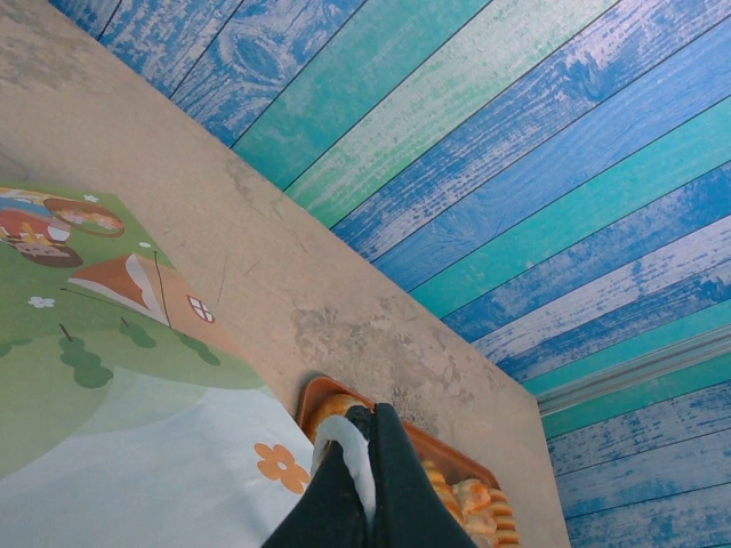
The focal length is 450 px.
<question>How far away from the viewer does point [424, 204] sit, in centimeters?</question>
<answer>67 cm.</answer>
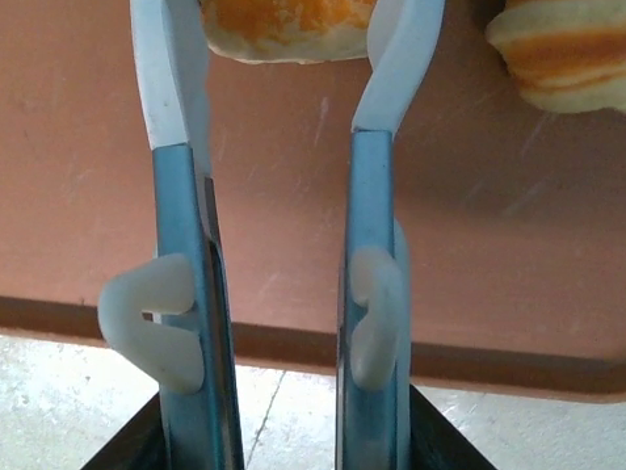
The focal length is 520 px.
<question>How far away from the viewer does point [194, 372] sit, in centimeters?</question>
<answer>8 cm.</answer>
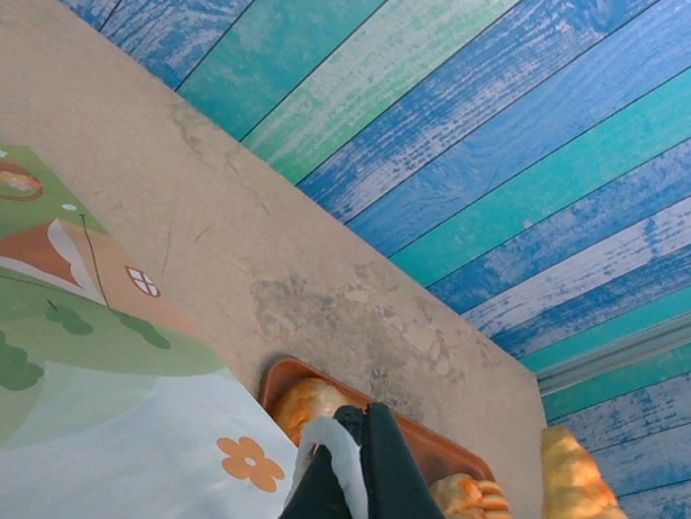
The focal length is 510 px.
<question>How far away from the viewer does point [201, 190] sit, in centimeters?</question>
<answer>53 cm.</answer>
